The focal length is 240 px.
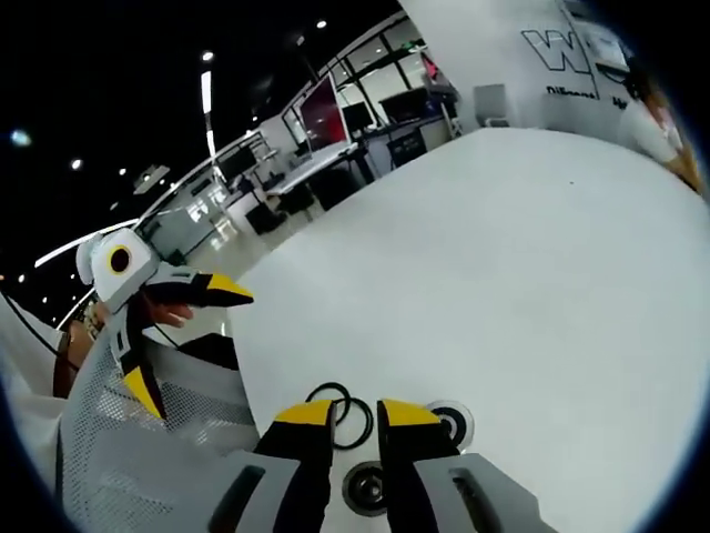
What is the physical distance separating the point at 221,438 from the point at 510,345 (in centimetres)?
28.6

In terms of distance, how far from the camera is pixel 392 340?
0.693ft

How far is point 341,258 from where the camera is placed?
0.364 m

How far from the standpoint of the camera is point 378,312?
244mm

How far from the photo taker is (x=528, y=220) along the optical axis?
24.4 cm

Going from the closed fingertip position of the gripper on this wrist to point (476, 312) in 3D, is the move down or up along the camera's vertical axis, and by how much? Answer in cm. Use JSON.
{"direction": "up", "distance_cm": 3.7}

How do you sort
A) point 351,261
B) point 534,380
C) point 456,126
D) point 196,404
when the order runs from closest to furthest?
point 534,380 → point 196,404 → point 351,261 → point 456,126

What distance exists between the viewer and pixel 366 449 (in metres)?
0.143

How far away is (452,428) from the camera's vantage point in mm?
116

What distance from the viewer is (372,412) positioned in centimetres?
16.5

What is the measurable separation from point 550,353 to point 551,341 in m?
0.011

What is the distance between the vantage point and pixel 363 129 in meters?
2.272

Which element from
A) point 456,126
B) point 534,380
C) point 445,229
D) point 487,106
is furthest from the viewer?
point 456,126

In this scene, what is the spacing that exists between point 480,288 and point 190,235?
568.5cm

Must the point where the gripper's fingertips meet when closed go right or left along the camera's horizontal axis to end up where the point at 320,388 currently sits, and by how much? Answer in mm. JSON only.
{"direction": "left", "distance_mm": 38}

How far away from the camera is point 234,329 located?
13.47 inches

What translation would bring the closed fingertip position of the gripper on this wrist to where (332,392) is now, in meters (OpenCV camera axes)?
(-0.026, 0.034, 0.069)

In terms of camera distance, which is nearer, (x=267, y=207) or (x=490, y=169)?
(x=490, y=169)

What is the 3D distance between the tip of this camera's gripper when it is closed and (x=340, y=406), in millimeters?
70

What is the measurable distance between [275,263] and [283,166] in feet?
16.033

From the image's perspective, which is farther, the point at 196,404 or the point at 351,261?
the point at 351,261

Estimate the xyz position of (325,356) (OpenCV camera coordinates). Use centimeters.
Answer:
(-3.2, 7.3, 22.8)

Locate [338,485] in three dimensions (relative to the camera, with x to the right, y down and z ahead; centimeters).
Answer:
(-1.3, 14.7, 12.5)

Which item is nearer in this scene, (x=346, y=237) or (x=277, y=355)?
(x=277, y=355)

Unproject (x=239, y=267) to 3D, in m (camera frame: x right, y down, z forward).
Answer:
(-1.545, -0.236, 2.792)

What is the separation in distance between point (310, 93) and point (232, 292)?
0.744m

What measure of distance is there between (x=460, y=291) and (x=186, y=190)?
5.745 m
